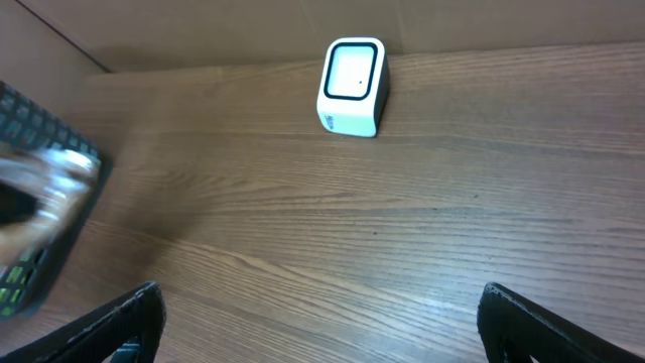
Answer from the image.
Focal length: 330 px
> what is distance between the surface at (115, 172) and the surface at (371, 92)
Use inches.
22.2 inches
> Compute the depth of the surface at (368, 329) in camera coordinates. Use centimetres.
39.4 centimetres
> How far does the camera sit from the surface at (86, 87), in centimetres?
88.2 centimetres
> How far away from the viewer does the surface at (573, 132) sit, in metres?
0.403 metres
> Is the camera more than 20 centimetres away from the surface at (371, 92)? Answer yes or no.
yes
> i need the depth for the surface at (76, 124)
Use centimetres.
82.0 centimetres
